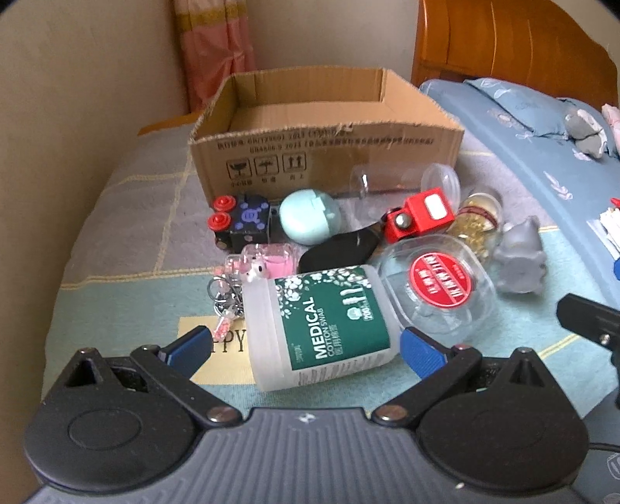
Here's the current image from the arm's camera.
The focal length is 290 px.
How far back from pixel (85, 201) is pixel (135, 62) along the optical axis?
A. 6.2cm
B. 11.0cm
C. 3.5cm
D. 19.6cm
B
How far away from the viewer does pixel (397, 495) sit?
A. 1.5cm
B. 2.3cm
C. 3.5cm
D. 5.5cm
C
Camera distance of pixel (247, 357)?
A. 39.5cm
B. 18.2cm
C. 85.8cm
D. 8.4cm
B
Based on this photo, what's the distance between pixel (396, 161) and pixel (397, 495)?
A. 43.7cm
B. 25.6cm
B
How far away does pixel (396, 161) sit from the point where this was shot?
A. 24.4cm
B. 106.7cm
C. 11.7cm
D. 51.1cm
A
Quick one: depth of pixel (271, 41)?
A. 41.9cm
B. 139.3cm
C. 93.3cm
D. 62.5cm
C
